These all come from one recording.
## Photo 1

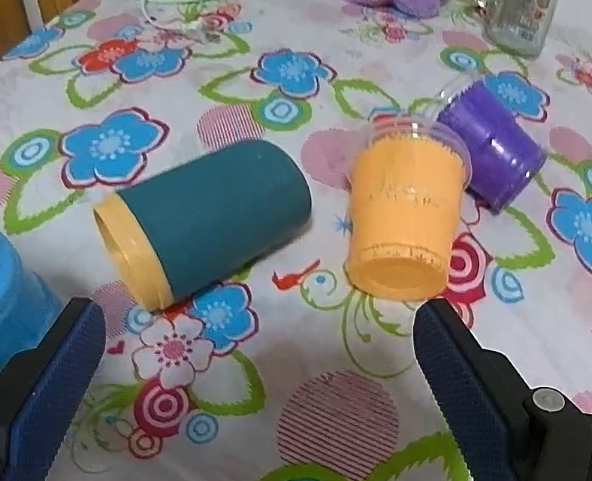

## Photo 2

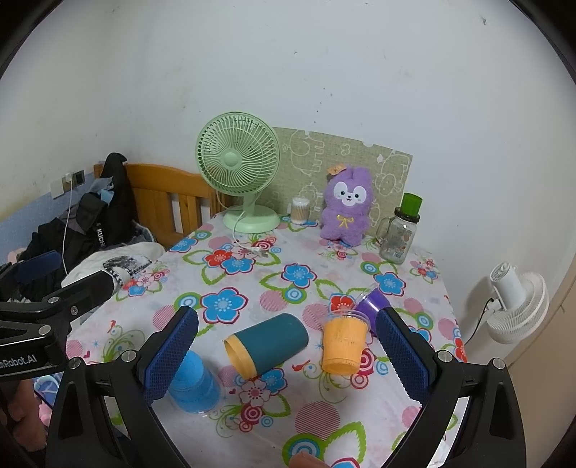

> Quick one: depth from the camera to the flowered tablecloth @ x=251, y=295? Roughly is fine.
It's about 411 mm away.
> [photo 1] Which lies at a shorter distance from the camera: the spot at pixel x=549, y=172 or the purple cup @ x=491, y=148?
The purple cup @ x=491, y=148 is nearer the lens.
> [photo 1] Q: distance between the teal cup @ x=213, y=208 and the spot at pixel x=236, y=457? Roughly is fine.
Straight line: 122 mm.
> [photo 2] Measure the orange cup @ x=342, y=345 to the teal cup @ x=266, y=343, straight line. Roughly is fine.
Around 101 mm.
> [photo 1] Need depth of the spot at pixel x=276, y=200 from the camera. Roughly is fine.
Approximately 243 mm.
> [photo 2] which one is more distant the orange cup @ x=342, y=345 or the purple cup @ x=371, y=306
The purple cup, it's more distant.
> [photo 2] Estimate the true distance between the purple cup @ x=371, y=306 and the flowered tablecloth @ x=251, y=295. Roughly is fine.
Around 218 mm.
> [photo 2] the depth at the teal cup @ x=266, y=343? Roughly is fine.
Its depth is about 267 mm.
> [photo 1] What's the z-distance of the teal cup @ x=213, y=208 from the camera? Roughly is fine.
The teal cup @ x=213, y=208 sits about 226 mm away.
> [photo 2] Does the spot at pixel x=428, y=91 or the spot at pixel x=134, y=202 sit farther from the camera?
The spot at pixel x=134, y=202, it's more distant.
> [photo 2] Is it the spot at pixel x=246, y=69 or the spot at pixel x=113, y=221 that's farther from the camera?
It's the spot at pixel x=113, y=221.
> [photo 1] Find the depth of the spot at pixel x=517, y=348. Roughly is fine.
About 241 mm.
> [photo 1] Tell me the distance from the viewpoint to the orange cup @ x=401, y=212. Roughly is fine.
About 227 mm from the camera.
